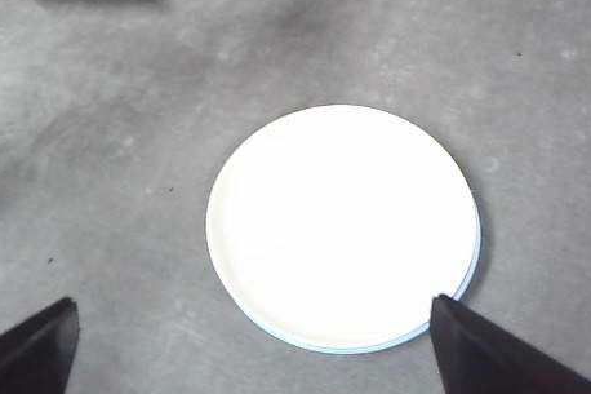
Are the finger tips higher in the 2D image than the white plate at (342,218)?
no
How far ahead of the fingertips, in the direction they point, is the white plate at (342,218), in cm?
32.3 cm
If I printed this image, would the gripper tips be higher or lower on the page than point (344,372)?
higher
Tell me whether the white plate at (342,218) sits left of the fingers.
no
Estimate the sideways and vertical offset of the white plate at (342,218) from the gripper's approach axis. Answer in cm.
right by 7.2 cm, down by 13.2 cm
